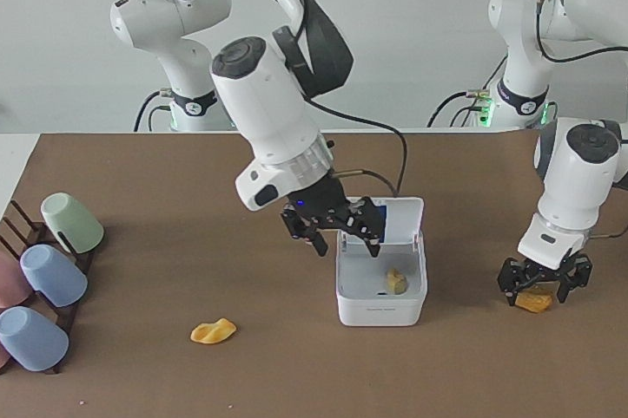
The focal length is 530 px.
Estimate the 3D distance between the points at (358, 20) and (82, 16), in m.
0.855
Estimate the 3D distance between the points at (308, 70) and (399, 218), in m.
0.315
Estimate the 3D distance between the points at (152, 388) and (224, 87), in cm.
54.9
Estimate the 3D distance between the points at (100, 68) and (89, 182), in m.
0.869
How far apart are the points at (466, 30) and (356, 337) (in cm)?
123.6
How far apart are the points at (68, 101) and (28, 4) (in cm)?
37.8
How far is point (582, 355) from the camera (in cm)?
92.8
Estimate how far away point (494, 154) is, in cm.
121.2
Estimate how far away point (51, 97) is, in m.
1.898
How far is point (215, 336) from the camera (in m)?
0.920
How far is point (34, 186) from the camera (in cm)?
113.4
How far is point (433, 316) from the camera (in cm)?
96.9
